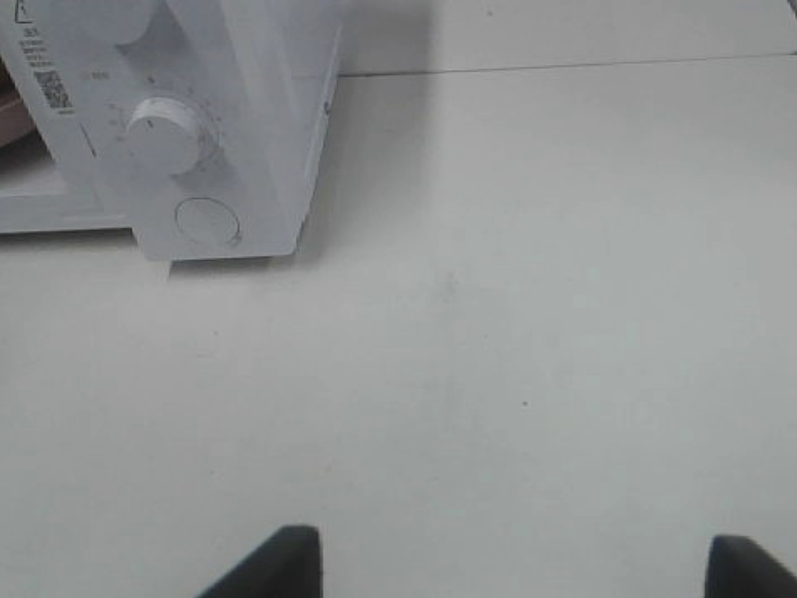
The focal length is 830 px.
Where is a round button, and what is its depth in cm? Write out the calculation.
Location: (168, 134)
Edge pixels: (140, 163), (194, 109)
Size in pixels = √((194 − 140)² + (163 − 109)²) = 76 px
Physical size ≈ 4.1 cm
Distance from the camera = focal length × physical size / size in pixels = 830 × 4.1 / 76 = 44.8 cm
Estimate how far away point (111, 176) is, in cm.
46.4
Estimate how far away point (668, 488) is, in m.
0.415
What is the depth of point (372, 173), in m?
0.595
